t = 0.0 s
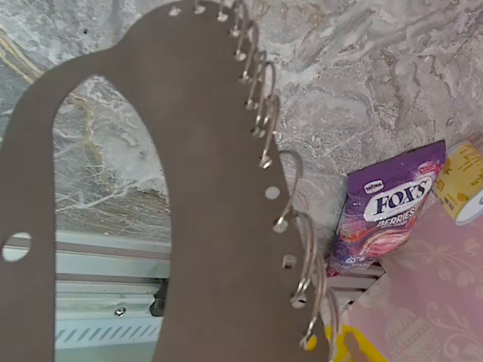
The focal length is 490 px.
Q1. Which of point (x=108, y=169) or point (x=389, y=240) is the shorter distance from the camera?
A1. Pretty sure it's point (x=108, y=169).

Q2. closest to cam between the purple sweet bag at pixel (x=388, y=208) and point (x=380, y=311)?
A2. The purple sweet bag at pixel (x=388, y=208).

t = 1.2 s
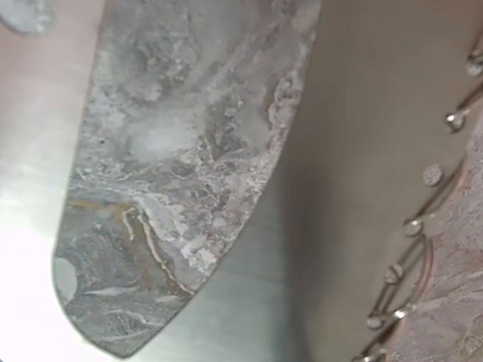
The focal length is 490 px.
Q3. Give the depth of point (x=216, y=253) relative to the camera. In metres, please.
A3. Around 0.186 metres.

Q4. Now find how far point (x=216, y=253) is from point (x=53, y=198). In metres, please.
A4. Best guess: 0.085 metres.

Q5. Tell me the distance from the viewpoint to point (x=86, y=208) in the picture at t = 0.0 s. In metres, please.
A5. It's about 0.351 metres away.

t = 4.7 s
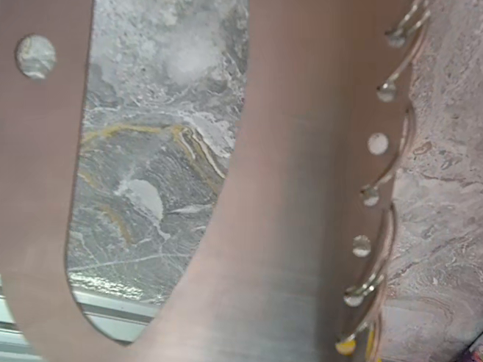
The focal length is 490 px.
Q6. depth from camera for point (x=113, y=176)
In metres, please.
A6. It's about 0.197 metres away.

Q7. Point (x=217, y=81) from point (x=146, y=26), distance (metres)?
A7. Straight line: 0.028 metres.

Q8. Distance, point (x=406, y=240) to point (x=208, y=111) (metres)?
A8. Close to 0.150 metres.

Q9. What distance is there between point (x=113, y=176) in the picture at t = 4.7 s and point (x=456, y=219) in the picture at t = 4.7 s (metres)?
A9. Around 0.182 metres.

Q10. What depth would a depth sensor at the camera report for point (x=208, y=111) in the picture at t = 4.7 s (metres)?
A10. 0.179 metres from the camera.

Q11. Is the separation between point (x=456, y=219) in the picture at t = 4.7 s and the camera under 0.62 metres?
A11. Yes.

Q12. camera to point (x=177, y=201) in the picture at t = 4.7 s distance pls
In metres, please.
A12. Estimated at 0.214 metres.

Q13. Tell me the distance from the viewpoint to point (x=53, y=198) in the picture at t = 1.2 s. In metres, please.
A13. Estimated at 0.109 metres.

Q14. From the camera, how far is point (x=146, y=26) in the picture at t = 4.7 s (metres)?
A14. It's 0.152 metres away.

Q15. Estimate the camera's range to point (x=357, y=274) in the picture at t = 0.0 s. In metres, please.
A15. About 0.708 metres.

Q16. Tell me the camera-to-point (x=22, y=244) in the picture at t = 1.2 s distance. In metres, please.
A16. 0.107 metres.

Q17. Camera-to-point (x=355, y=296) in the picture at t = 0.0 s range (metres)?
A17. About 0.767 metres.

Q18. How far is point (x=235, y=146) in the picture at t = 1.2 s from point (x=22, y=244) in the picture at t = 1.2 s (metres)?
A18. Looks like 0.061 metres.

